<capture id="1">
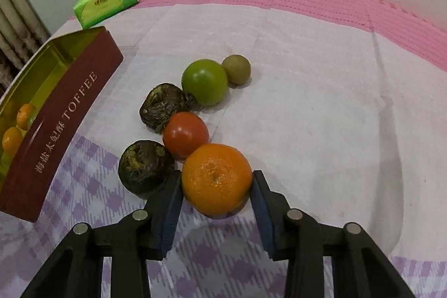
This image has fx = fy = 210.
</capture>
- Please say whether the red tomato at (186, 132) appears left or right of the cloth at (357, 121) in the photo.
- left
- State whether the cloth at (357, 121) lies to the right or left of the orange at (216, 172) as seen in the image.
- right
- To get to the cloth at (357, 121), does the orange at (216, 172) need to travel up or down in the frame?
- up
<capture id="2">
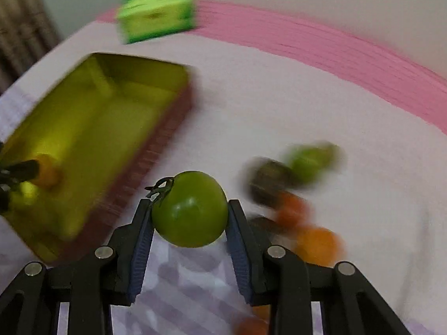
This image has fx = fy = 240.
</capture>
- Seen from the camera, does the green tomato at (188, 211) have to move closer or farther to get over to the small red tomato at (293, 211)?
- farther
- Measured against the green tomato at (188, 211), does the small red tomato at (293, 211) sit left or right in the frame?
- right
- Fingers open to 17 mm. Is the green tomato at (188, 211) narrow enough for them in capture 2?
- nope
